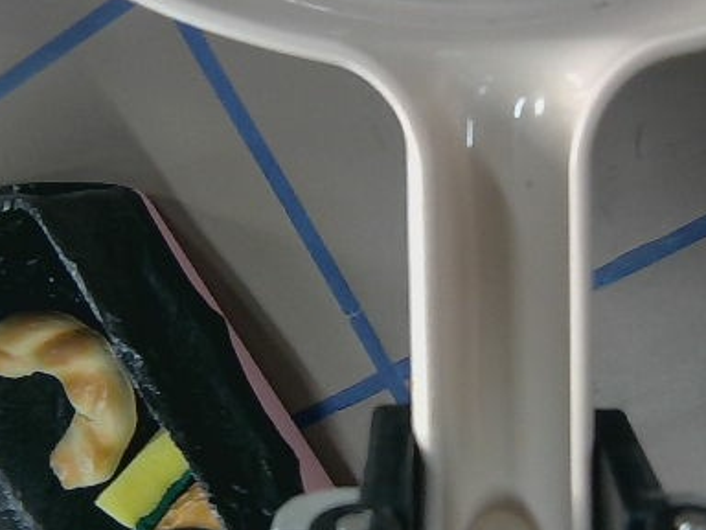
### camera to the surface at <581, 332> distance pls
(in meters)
0.146 m.

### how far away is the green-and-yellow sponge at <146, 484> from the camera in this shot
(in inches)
17.7 in.

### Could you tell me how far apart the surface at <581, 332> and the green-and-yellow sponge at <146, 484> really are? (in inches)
13.9 in.

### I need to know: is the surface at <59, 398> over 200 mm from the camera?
Yep.

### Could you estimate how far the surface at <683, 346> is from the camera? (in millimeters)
400 mm.

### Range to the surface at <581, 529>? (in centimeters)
14.2 cm.

